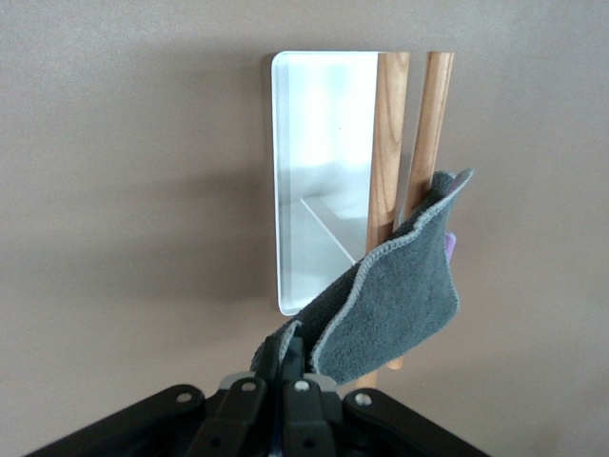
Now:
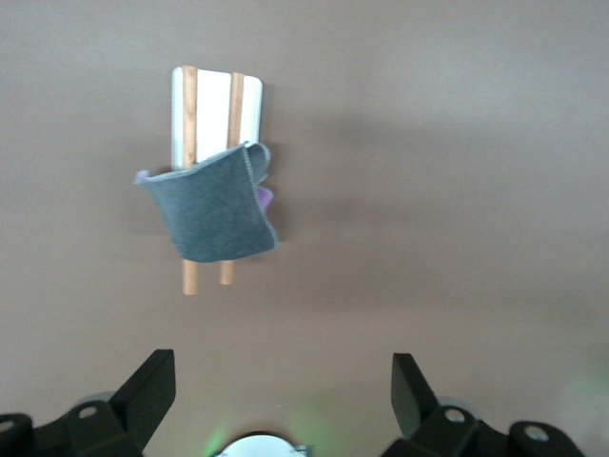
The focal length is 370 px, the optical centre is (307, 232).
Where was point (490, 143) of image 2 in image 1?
out of view
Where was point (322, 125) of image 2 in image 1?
[477, 112]
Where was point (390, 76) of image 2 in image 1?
[573, 23]
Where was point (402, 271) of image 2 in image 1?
[553, 282]
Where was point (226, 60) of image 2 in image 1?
[349, 30]
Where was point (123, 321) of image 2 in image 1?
hidden
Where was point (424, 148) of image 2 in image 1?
[600, 121]
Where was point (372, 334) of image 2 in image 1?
[513, 360]
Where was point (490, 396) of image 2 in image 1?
out of view
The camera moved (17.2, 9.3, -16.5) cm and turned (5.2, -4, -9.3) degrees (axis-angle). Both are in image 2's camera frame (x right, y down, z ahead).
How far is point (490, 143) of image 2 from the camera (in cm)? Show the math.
In image 1: out of view, so can't triangulate
Estimated depth ≈ 53.8 cm
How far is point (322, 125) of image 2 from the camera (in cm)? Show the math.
In image 1: (477, 112)
Lens distortion: small
Without the rotation = (477, 112) rotated by (-5.2, 4, 9.3) degrees = (520, 176)
Shift in x = 520 - 322 = 198 px
Pixels from centre = 520 - 307 = 213 px
Depth = (focal length * move right - pixels from centre * move ahead) / shift = (370 * 17.2 - 213 * (-16.5)) / 198 = (6364 - (-3514.5)) / 198 = 9878.5 / 198 = 49.9 cm
